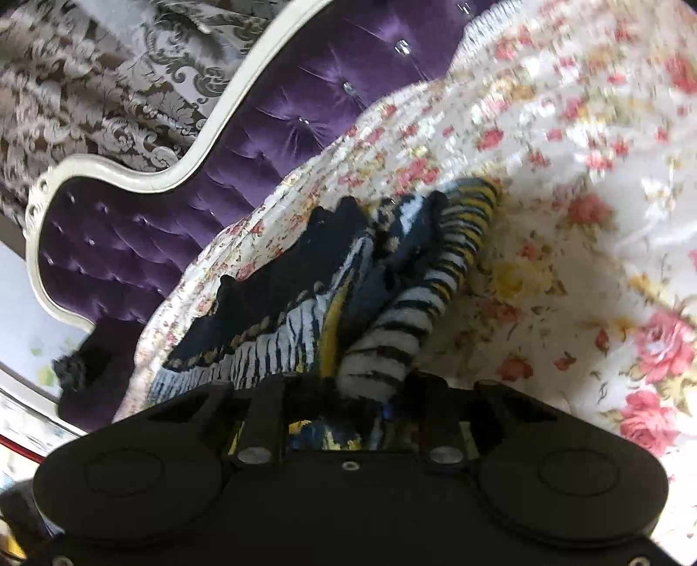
Which is nearer to us in this shot, the spot at (174, 352) or the floral bedspread @ (588, 218)? Answer: the floral bedspread @ (588, 218)
Which is nearer to us in this shot, the spot at (267, 129) or the spot at (503, 240)? Answer: the spot at (503, 240)
Which is nearer to us in this shot, the spot at (150, 57) or the spot at (516, 315)? Answer: the spot at (516, 315)
Which is nearer to us in this shot, the spot at (425, 46) or the spot at (485, 217)? Answer: the spot at (485, 217)
How far would I have to move to get from the spot at (267, 129) to the floral bedspread @ (588, 218) in a straight line in inches? A rough figure will do. Answer: 18 inches
Estimate, in the real 3D scene, the distance from the spot at (425, 46) to the spot at (150, 57). In inches, please. A rough figure will do. Answer: 16 inches
In three-dimensional space, how far apart are the spot at (503, 240) and the spot at (174, 352) in inches? A rough figure will do. Answer: 14 inches
